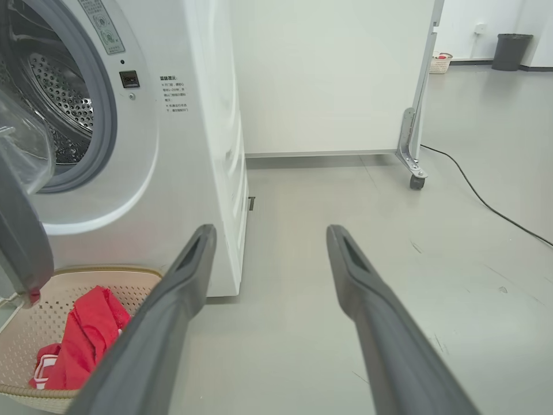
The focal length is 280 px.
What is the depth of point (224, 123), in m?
0.498
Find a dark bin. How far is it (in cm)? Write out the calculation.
Pixel: (510, 52)
Endpoints: (496, 48), (524, 54)
Size in pixels = sqrt((524 - 496)**2 + (54 - 48)**2) = 29 px
True size ~ 22.5 cm
Depth = focal length * true size / size in pixels = 280 * 22.5 / 29 = 217.2 cm
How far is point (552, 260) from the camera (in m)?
0.632
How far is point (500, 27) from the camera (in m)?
2.365
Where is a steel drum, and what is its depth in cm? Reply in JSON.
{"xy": [58, 86], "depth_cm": 67.4}
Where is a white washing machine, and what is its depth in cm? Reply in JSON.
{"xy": [180, 172], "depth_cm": 40.9}
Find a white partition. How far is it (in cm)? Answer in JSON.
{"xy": [341, 75], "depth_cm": 86.8}
